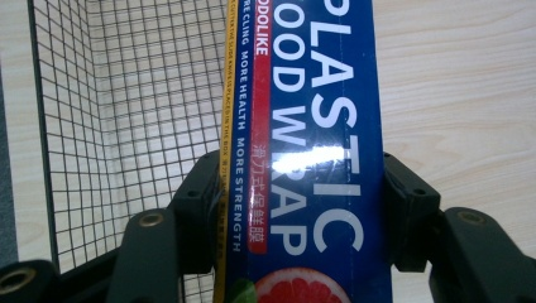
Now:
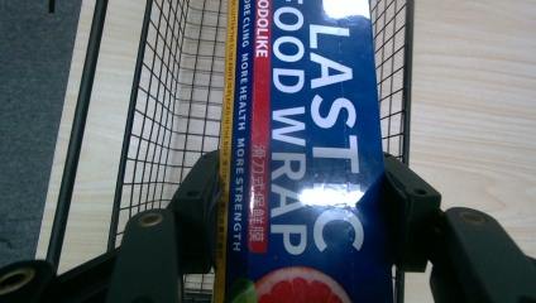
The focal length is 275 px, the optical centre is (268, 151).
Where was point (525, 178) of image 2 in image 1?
[432, 134]
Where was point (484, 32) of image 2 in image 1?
hidden
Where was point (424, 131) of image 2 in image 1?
hidden
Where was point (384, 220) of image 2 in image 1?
on the gripper
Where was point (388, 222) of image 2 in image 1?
on the gripper
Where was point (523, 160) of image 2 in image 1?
[427, 119]
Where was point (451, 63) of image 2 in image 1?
hidden
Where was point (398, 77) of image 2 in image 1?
hidden
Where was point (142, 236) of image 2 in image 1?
on the gripper
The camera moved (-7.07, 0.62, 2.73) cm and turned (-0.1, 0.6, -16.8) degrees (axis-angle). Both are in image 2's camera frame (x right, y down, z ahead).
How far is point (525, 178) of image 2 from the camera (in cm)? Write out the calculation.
In image 1: (432, 134)
Lens distortion: small
Corrected for the turn = (432, 134) rotated by (0.1, -0.6, 16.8) degrees = (426, 181)
Parallax in x = 426 - 525 = -99 px
Pixels from centre = 426 - 268 = 158 px
Depth = (focal length · move right - pixels from centre · move ahead) / parallax = (275 · (-7.07) - 158 · 2.73) / (-99) = (-1944.25 - 431.34) / (-99) = -2375.59 / (-99) = 24.0 cm
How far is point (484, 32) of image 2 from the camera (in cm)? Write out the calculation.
In image 1: hidden, so can't triangulate
Depth by eye ≈ 25.0 cm
